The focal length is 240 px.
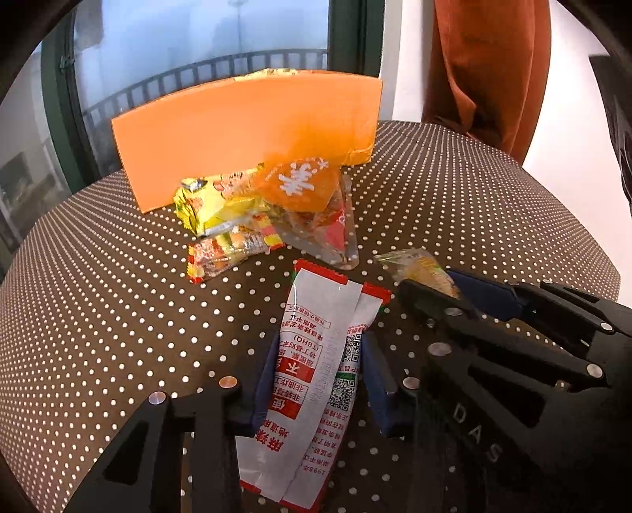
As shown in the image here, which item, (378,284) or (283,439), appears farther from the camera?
(378,284)

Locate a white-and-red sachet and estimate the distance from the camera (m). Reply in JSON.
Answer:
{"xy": [316, 355], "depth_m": 0.105}

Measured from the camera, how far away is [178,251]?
0.18 m

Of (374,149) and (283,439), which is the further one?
(374,149)

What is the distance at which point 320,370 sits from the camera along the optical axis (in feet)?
0.33

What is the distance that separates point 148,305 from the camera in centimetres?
14.2

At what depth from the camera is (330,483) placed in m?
0.08

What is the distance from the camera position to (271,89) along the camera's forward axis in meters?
0.17

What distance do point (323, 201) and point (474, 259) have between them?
137 millimetres

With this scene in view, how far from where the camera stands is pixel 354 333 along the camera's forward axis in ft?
0.39

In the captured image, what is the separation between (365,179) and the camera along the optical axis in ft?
0.84

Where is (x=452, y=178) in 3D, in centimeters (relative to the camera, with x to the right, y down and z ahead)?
(18.4, -13.4, 28.0)

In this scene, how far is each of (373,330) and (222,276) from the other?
10.7 cm

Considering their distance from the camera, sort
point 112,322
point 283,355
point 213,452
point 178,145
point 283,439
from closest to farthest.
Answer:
1. point 213,452
2. point 283,439
3. point 283,355
4. point 112,322
5. point 178,145

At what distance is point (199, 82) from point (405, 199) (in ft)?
1.94

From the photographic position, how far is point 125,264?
0.17 meters

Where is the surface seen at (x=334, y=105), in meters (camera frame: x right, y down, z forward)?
(0.016, -0.176, 0.207)

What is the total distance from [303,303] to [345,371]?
0.04 m
